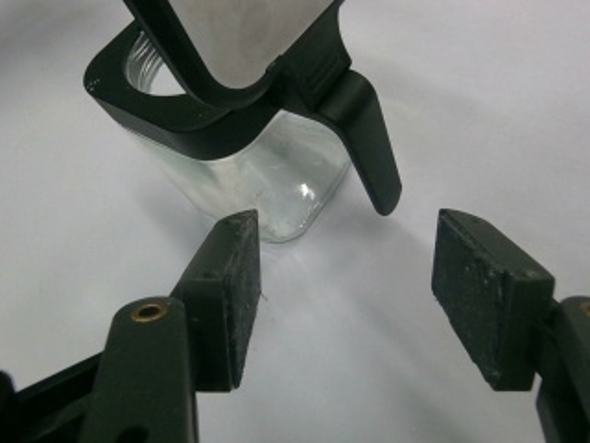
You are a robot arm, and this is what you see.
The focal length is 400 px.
Prompt: What's the depth of the surface at 375,227 in this frame?
Response: 174mm.

Prompt: Give the depth of the surface at 45,200 relative to the camera.
Response: 252mm.

Prompt: Checking: how far is the surface at 166,353 from my camera right now?
Response: 59mm.

Prompt: what is distance of the surface at 113,220 to the camera
Response: 226mm.

Prompt: Find the depth of the surface at 342,30.
Response: 248mm.

Prompt: How far into the scene is the surface at 117,207, counting from the camera?
Response: 230mm.

